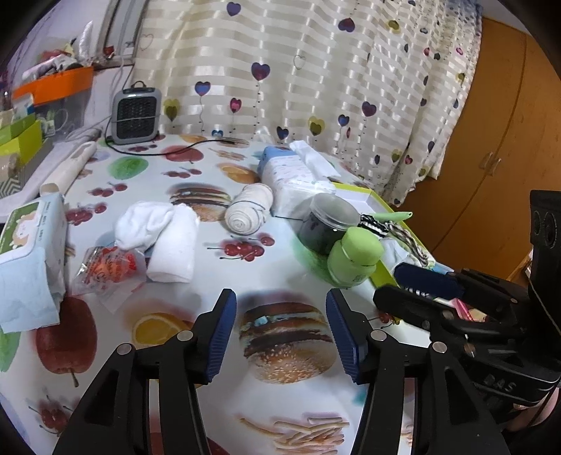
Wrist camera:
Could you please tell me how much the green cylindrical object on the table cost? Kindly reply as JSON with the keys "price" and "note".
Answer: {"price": null, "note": "Sorry, the price can't be told from the photo."}
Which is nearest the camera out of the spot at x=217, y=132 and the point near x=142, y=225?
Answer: point near x=142, y=225
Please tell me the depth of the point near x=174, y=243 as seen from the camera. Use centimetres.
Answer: 20.1
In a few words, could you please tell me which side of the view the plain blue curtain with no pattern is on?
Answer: The curtain is actually whitish, with hearts.
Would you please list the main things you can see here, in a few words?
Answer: Patterned tablecloth, curtain, black gripper, plastic bags, cylindrical objects, brown door.
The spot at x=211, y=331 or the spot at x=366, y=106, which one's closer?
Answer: spot at x=211, y=331
